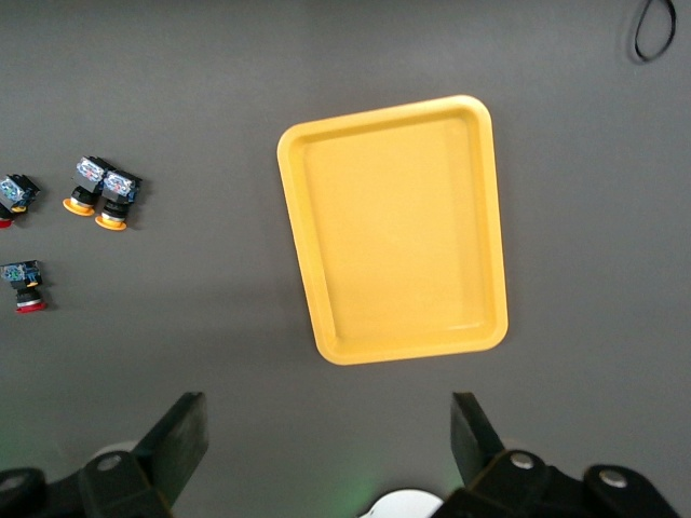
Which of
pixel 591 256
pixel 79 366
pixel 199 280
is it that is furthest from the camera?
pixel 79 366

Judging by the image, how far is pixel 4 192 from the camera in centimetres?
58.2

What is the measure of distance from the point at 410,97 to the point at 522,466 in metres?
0.495

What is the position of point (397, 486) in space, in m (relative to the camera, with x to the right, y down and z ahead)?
(0.081, 0.371, 0.683)

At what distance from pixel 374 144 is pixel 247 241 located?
22.2 centimetres

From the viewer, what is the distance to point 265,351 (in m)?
0.640

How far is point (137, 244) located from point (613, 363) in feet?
2.332

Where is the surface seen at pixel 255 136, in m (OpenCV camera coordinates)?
(-0.124, -0.166, 0.556)

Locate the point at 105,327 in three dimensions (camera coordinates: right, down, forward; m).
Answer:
(-0.385, 0.106, 0.656)

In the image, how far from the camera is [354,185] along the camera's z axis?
55.7 centimetres

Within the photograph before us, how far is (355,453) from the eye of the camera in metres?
0.673

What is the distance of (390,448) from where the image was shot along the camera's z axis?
0.664 metres

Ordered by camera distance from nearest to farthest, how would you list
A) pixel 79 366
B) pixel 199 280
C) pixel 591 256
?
pixel 591 256 → pixel 199 280 → pixel 79 366

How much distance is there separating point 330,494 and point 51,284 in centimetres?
56.6

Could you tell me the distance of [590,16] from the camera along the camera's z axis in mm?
482

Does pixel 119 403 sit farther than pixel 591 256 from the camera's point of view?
Yes

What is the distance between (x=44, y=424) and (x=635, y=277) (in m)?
0.964

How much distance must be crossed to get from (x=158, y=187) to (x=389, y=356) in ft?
1.329

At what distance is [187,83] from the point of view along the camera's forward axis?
546 mm

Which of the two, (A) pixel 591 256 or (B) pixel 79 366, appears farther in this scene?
(B) pixel 79 366

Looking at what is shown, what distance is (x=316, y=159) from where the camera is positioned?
552mm

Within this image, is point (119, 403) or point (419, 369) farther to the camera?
point (119, 403)

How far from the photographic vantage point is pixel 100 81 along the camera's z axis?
1.826ft
